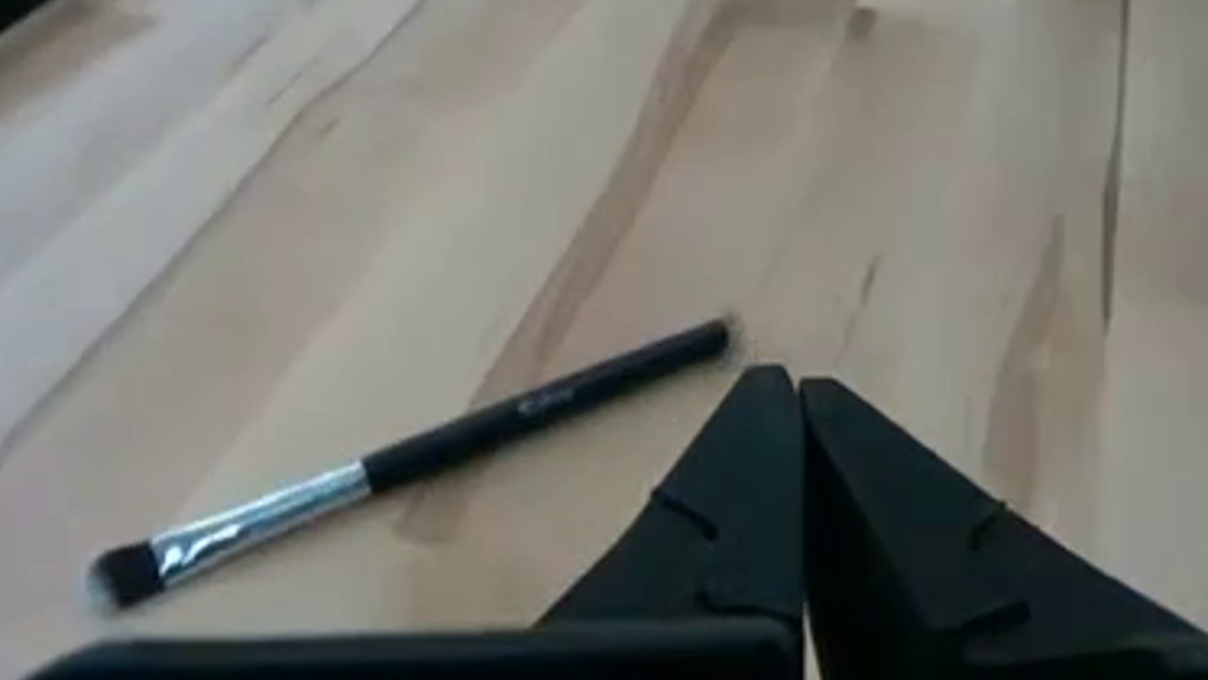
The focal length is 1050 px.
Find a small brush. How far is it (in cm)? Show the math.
Position in the image: (137, 568)
Edges: (89, 591), (727, 320)
Apparent span = sqrt((727 - 89)**2 + (591 - 320)**2) = 693 px
Actual span ~ 13.7 cm
Distance = focal length * actual span / apparent span = 1050 * 13.7 / 693 = 20.8 cm
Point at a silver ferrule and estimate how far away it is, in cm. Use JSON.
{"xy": [208, 539], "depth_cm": 20.3}
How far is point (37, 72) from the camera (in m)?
0.331
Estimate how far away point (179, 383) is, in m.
0.236
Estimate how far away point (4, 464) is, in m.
0.220
